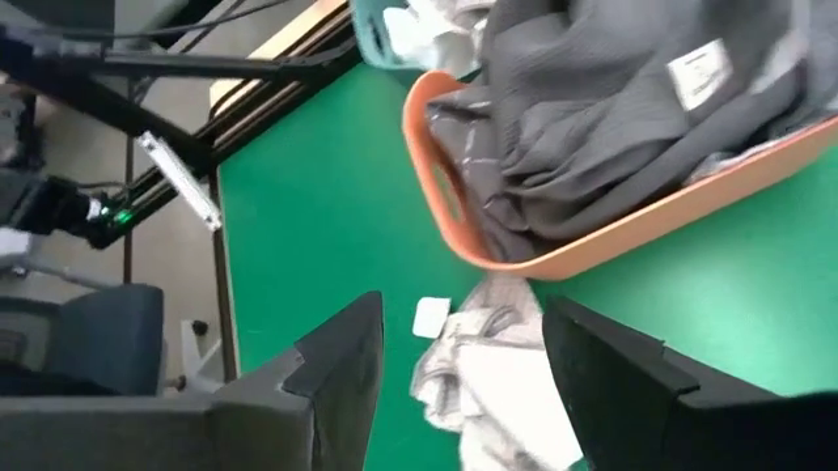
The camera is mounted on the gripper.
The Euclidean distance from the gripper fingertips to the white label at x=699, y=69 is 8.0 in.
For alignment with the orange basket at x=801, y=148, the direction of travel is right.
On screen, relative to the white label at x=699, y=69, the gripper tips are lower.
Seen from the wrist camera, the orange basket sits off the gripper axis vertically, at 0.8 in up.
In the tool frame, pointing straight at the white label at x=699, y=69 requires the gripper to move up.
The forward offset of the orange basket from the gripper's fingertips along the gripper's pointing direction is 5.6 in.
